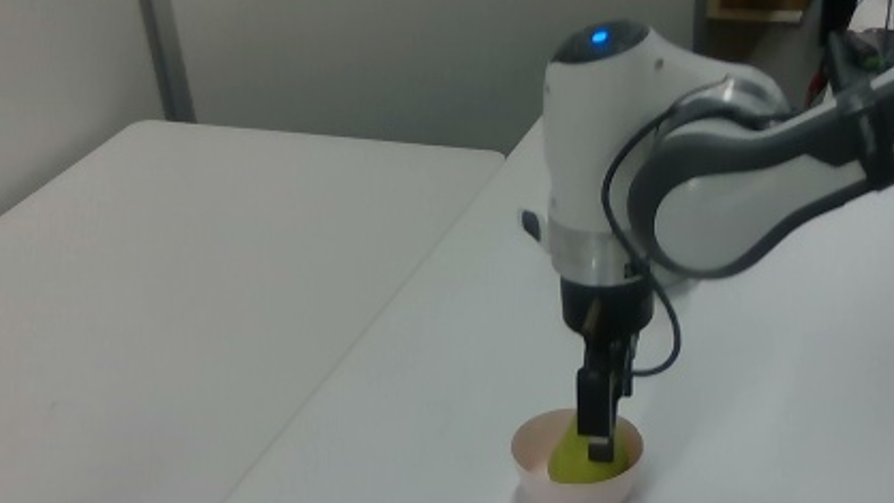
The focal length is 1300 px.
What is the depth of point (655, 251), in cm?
87.3
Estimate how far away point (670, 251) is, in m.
0.857
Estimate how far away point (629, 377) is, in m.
1.143
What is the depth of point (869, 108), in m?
0.791
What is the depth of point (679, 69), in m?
0.897
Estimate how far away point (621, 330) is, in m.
1.020
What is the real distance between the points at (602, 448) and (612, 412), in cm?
3.5
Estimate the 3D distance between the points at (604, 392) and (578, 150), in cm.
19.4
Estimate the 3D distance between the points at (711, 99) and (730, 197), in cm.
9.6
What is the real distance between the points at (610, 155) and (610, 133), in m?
0.016
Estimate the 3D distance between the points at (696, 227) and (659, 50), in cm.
14.5
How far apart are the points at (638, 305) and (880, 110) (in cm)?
26.9
